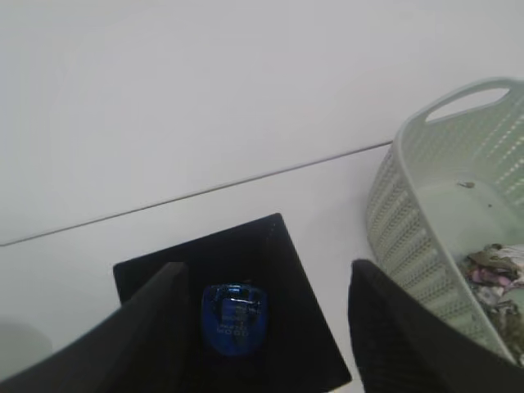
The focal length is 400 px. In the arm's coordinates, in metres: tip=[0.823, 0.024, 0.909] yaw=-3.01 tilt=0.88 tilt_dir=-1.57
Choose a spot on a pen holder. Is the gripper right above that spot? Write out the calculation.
Pen holder: pixel (304, 327)
Going straight down, the gripper lands at: (229, 348)
Error right in the image ~ 0.021 m
Error up in the image ~ -0.003 m
Image right, in the arm's axes = (cos(yaw), sin(yaw)) = (cos(-3.01), sin(-3.01)) = (-0.991, -0.131)
Image up, in the arm's axes = (-sin(yaw), cos(yaw)) = (0.131, -0.991)
Move = error right * image right + error up * image up = 0.021 * (-0.991, -0.131) + (-0.003) * (0.131, -0.991) = (-0.021, 0.000) m
New position = tip + move = (0.823, 0.024) + (-0.021, 0.000) = (0.802, 0.024) m
Length of the move = sqrt((-0.021)**2 + 0.000**2) = 0.021 m
Lined up (within 0.02 m)? 0.021 >= 0.02, so no
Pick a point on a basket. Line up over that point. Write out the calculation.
Basket: pixel (425, 213)
Going straight down, the gripper lands at: (229, 348)
Error right in the image ~ 0.087 m
Error up in the image ~ 0.054 m
Image right, in the arm's axes = (cos(yaw), sin(yaw)) = (cos(-3.01), sin(-3.01)) = (-0.991, -0.131)
Image up, in the arm's axes = (-sin(yaw), cos(yaw)) = (0.131, -0.991)
Move = error right * image right + error up * image up = 0.087 * (-0.991, -0.131) + 0.054 * (0.131, -0.991) = (-0.079, -0.065) m
New position = tip + move = (0.823, 0.024) + (-0.079, -0.065) = (0.744, -0.041) m
Length of the move = sqrt((-0.079)**2 + (-0.065)**2) = 0.102 m
Lined up before the move (within 0.02 m)? 0.102 >= 0.02, so no
